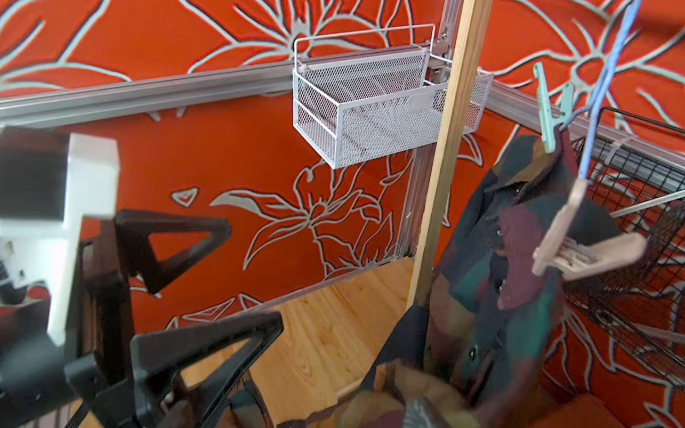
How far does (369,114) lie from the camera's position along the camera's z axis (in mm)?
446

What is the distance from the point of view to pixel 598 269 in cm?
17.5

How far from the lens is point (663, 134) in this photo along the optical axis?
0.445m

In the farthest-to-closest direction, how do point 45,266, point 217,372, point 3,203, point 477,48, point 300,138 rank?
point 300,138, point 477,48, point 217,372, point 45,266, point 3,203

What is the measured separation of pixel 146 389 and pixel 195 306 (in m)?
0.584

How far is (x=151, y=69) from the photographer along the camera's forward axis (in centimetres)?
43.9

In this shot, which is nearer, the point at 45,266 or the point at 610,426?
the point at 45,266

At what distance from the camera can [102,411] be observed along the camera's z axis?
16.2 cm

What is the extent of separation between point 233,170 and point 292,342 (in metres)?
0.317

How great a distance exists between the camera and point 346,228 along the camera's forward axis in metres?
0.778

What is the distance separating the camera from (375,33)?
0.575 meters

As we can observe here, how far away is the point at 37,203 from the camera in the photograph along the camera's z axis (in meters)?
0.138

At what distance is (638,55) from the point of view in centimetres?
44.6

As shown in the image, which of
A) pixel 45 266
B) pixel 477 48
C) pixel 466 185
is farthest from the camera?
pixel 466 185

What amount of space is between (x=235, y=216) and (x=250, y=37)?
0.911ft

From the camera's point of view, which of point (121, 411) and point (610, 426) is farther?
point (610, 426)

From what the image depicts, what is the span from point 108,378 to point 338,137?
0.340m

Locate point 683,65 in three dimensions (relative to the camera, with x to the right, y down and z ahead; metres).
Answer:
(0.351, -0.144, 0.417)

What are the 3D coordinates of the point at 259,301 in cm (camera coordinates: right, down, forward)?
(-18.6, 17.9, 76.8)

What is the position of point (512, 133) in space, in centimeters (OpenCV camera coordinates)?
(26.4, -11.9, 60.3)

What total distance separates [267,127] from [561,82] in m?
0.420

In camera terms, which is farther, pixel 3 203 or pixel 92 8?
pixel 92 8

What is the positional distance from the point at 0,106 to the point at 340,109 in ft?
1.283
